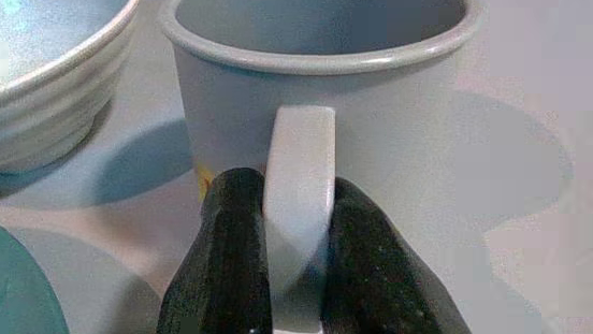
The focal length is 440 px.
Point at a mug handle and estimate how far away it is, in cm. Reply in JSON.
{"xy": [300, 168], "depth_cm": 7.9}
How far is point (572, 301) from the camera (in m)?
0.124
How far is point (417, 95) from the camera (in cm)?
10.1
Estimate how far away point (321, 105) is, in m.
0.095
